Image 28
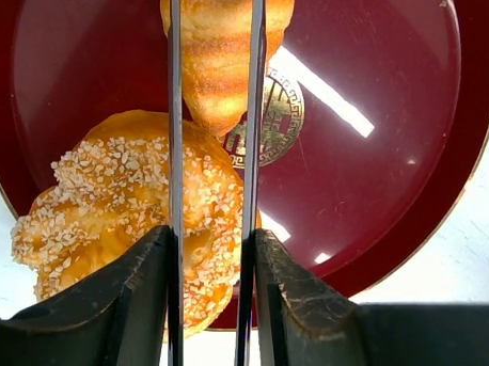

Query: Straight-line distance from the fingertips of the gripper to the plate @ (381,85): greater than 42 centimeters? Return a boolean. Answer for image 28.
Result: False
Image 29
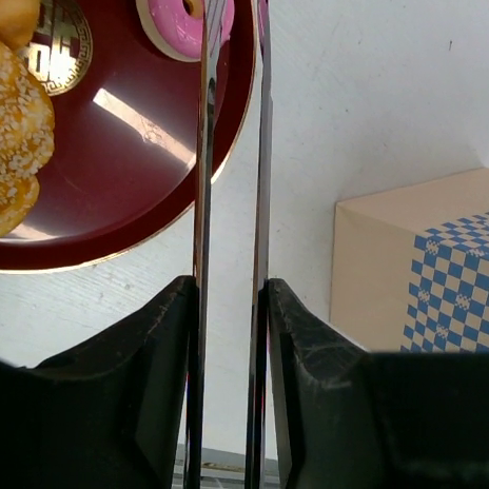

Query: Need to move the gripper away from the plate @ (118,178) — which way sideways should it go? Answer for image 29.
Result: Right
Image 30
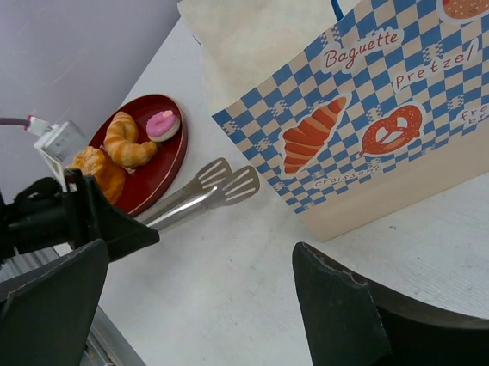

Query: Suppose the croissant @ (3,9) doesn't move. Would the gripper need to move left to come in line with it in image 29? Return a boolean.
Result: True
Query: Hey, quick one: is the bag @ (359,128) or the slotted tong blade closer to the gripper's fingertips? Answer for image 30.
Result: The bag
